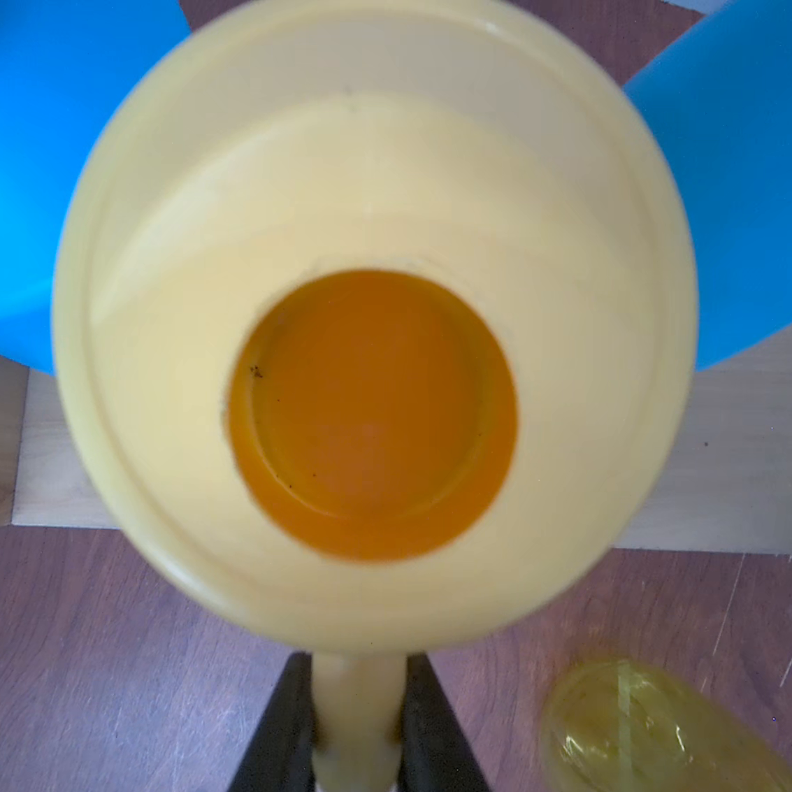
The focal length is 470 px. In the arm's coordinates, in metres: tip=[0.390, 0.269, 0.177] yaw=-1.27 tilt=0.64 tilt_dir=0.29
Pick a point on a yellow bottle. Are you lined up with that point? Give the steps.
Yellow bottle: at (657, 767)
Going straight down, the gripper lands at: (364, 680)
Offset right in the image ≈ 0.158 m
Offset up in the image ≈ -0.093 m
Image right, in the arm's axes = (cos(yaw), sin(yaw)) = (cos(-1.27), sin(-1.27)) = (0.296, -0.955)
Image up, in the arm's axes = (-sin(yaw), cos(yaw)) = (0.955, 0.296)
Move = offset right × image right + offset up × image up = 0.158 × (0.296, -0.955) + (-0.093) × (0.955, 0.296) = (-0.042, -0.178) m
Target = tip + move = (0.390, 0.269) + (-0.042, -0.178) = (0.348, 0.091) m
Distance to move = √((-0.042)² + (-0.178)²) = 0.183 m
Lined up (within 0.02 m)? 0.183 ≥ 0.02, so no
